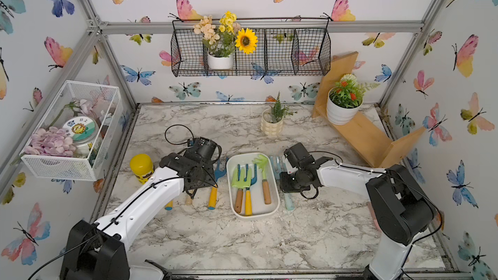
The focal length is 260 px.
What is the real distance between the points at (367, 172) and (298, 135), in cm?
56.3
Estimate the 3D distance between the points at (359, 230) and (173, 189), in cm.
65.8
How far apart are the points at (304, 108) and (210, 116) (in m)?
0.436
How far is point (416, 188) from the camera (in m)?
0.517
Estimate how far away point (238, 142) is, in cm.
110.5
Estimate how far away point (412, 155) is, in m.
1.059
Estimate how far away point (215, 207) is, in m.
0.917
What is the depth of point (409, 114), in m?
1.088
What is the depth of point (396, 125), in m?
1.172
